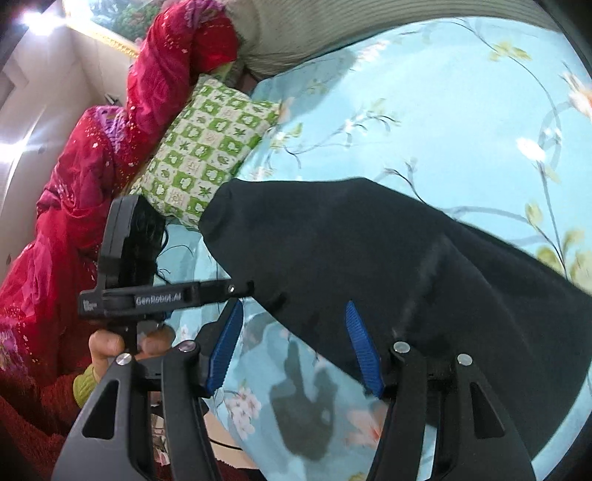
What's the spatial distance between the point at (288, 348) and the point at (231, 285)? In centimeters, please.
9.9 cm
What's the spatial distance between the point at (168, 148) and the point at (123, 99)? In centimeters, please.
27.0 cm
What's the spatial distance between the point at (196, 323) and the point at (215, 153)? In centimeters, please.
33.4 cm
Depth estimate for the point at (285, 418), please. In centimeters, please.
18.3 cm
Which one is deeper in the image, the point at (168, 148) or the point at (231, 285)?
The point at (168, 148)
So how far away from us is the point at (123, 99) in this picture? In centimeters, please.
39.8 cm
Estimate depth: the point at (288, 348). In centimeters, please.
22.2 cm
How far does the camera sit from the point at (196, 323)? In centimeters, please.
35.2 cm
